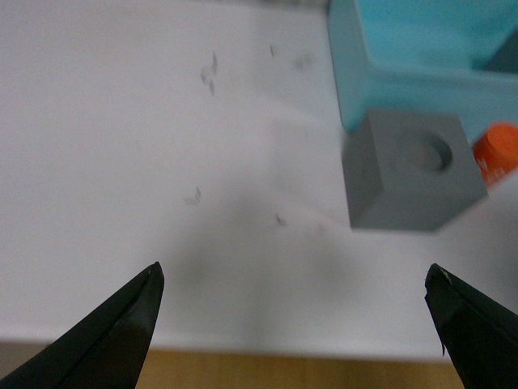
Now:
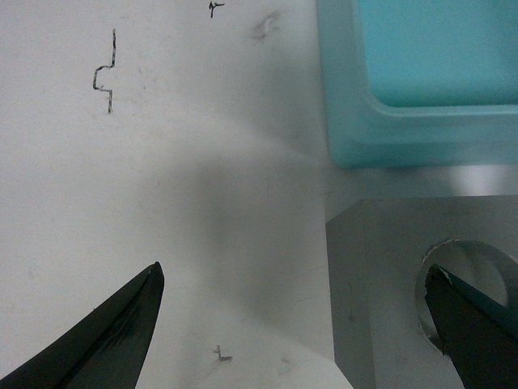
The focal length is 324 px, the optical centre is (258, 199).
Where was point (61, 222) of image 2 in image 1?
[180, 144]
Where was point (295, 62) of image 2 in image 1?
[320, 82]
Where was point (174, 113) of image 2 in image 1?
[251, 97]
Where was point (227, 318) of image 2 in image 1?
[283, 202]
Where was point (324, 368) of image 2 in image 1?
[343, 234]
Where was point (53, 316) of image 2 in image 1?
[173, 192]
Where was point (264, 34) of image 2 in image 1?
[302, 67]
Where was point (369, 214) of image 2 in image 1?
[372, 116]
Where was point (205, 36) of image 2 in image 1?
[268, 64]
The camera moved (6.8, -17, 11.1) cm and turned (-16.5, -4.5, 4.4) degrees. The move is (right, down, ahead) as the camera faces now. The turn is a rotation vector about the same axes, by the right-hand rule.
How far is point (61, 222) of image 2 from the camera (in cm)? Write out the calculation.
Same point in image 1: (180, 144)
Lens distortion: small
Corrected for the turn = (180, 144) rotated by (16.5, 4.5, -4.4) degrees = (193, 48)
Shift in y = 48 - 222 = -174 px
Pixels from centre = 48 - 199 = -151 px
Depth = (focal length · move down - pixels from centre · move ahead) / shift = (324 · (-17) - (-151) · 11.1) / (-174) = (-5508 - (-1676.1)) / (-174) = -3831.9 / (-174) = 22.0 cm
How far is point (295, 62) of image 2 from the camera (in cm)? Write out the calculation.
Same point in image 1: (320, 82)
Lens distortion: small
Corrected for the turn = (320, 82) rotated by (16.5, 4.5, -4.4) degrees = (345, -50)
Shift in y = -50 - 62 = -112 px
Pixels from centre = -50 - 199 = -249 px
Depth = (focal length · move down - pixels from centre · move ahead) / shift = (324 · (-17) - (-249) · 11.1) / (-112) = (-5508 - (-2763.9)) / (-112) = -2744.1 / (-112) = 24.5 cm
